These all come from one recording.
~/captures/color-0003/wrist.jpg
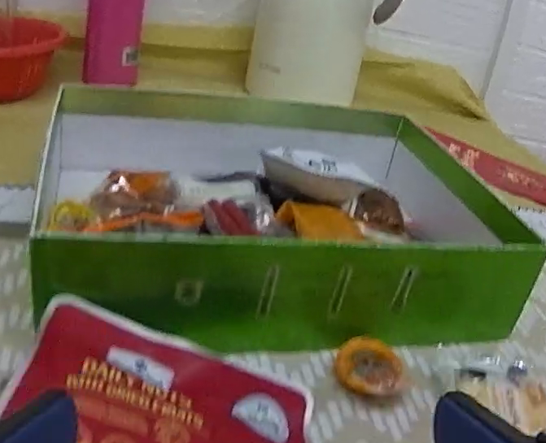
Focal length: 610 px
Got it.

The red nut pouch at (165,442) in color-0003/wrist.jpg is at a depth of 20.8 centimeters.
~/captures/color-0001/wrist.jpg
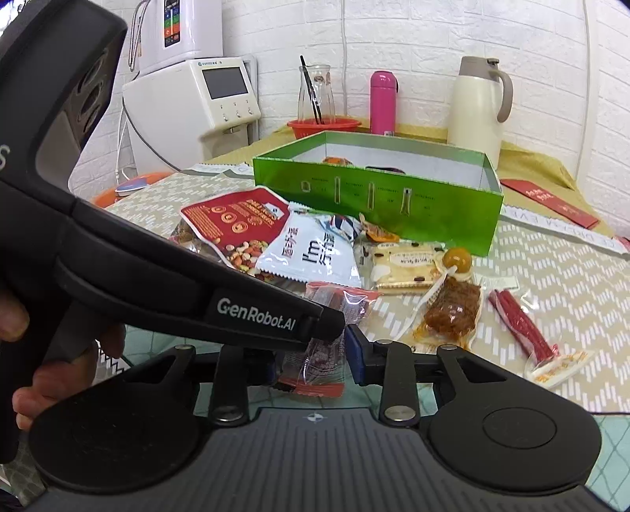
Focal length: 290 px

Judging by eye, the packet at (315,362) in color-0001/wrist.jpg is 14.0 centimeters from the camera.
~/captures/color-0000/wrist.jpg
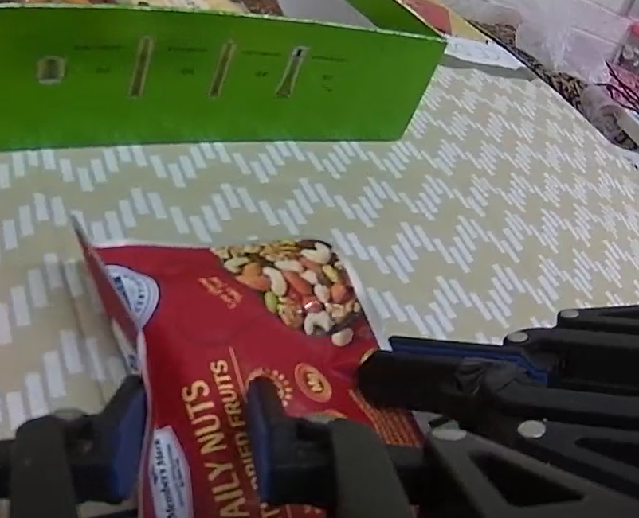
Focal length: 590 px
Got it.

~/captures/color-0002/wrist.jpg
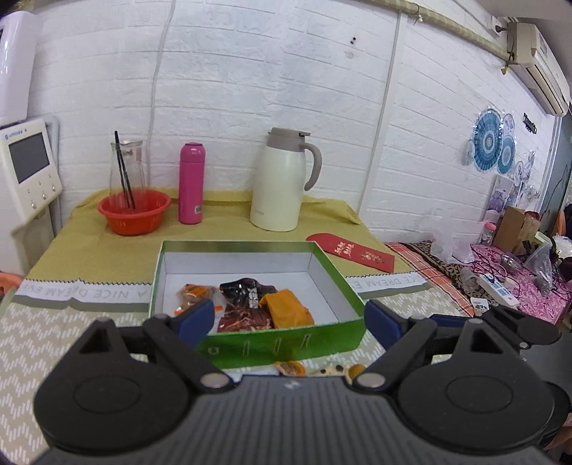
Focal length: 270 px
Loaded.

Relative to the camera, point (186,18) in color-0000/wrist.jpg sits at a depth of 21.8 centimeters.
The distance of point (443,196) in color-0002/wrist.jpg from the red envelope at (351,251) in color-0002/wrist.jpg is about 64.3 centimeters.
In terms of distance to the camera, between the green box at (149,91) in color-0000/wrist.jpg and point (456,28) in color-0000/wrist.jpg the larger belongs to point (456,28) in color-0000/wrist.jpg.
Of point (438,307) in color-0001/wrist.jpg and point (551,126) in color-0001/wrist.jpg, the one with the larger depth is point (551,126) in color-0001/wrist.jpg.
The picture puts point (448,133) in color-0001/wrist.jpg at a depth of 58.6 centimeters.
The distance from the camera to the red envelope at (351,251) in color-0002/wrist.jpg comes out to 64.6 centimeters.
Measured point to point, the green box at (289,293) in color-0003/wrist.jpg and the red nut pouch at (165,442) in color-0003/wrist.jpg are 10.4 centimeters apart.
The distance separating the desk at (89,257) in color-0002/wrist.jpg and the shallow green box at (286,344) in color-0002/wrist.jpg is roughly 42.0 centimeters.
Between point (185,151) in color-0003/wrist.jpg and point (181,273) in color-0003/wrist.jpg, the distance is 20.8 centimeters.
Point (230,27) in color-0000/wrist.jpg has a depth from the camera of 23.2 centimeters.
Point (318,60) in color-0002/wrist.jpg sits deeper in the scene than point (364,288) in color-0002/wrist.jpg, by 11.1 centimeters.
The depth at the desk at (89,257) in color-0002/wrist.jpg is 41.1 centimeters.
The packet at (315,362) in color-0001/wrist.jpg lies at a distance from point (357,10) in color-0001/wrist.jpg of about 83.0 centimeters.
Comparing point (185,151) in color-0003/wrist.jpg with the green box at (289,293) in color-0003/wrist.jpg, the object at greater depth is point (185,151) in color-0003/wrist.jpg.
